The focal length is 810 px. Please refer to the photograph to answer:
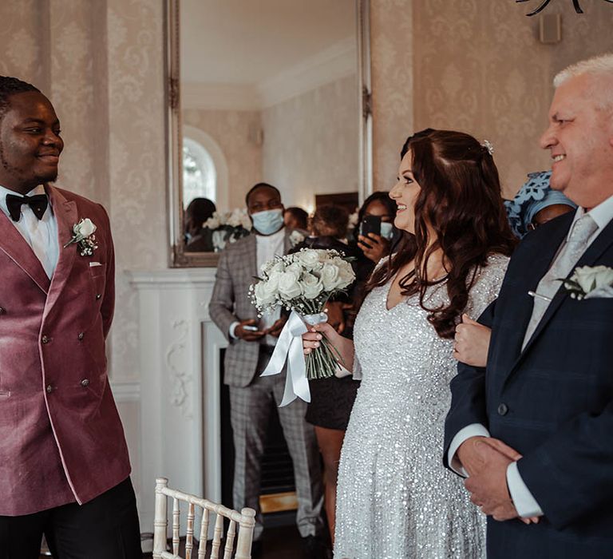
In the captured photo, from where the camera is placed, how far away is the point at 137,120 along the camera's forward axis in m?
4.18

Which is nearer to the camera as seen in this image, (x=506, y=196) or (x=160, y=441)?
(x=160, y=441)

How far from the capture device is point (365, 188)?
15.0 ft

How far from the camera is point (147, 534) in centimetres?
418

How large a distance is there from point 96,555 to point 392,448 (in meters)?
0.82

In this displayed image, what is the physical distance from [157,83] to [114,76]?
0.72ft

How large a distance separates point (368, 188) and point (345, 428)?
1531 millimetres

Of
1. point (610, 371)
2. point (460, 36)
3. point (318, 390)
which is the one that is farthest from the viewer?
point (460, 36)

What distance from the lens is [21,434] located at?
2.05 m

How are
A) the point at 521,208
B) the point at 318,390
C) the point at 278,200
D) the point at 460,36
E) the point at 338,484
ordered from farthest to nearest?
the point at 460,36 → the point at 278,200 → the point at 318,390 → the point at 521,208 → the point at 338,484

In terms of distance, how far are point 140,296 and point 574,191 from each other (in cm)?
295

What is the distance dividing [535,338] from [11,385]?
130 centimetres

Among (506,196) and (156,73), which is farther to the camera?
(506,196)

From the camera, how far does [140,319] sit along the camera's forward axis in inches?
164

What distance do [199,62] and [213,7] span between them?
30cm

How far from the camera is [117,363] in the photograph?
427 cm

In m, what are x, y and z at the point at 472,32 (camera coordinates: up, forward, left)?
(1.56, 5.14, -1.05)

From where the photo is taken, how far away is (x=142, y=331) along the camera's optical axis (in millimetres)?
4172

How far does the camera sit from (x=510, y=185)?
525 cm

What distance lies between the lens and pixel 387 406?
6.86 ft

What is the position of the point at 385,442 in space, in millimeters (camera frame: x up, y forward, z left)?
(-417, 2072, -203)

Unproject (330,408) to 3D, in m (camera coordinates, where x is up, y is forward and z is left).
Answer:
(-0.58, 3.62, -0.11)

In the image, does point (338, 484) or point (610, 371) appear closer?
point (610, 371)
